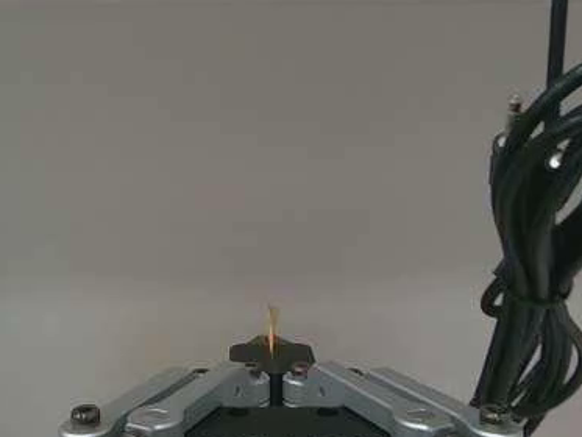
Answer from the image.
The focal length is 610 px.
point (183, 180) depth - 40.1 centimetres
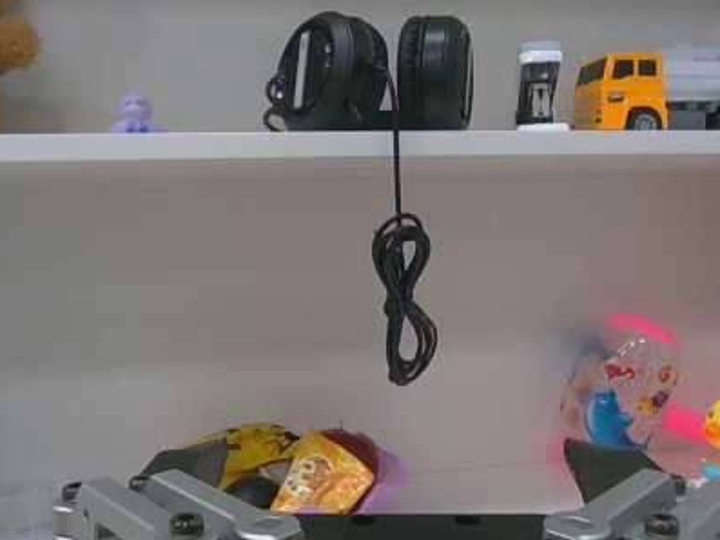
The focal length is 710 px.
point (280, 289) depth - 74.2 centimetres
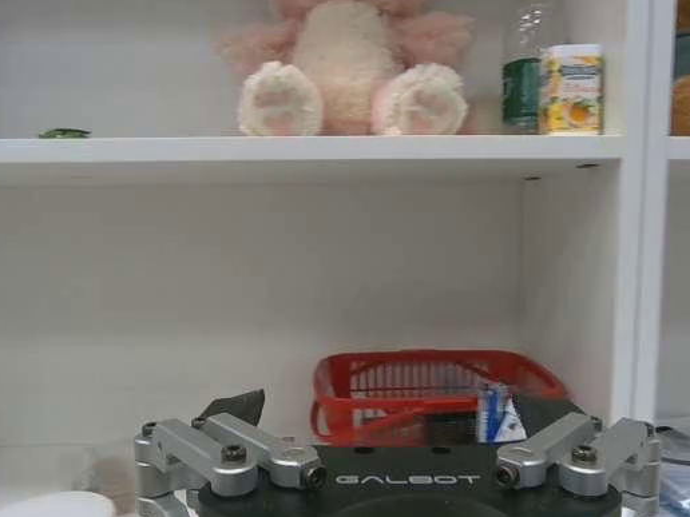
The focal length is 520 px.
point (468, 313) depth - 65.9 centimetres
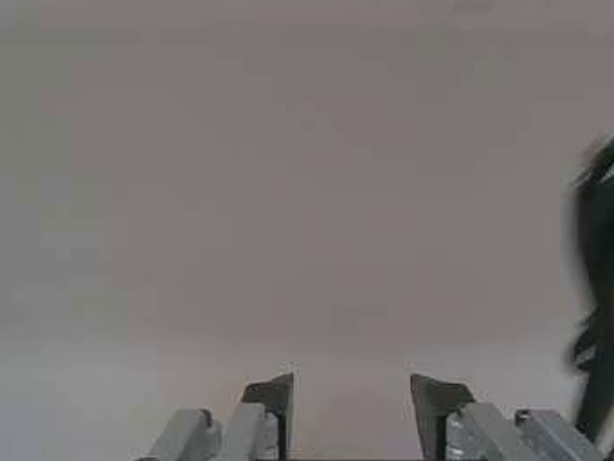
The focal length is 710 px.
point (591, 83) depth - 40.3 centimetres
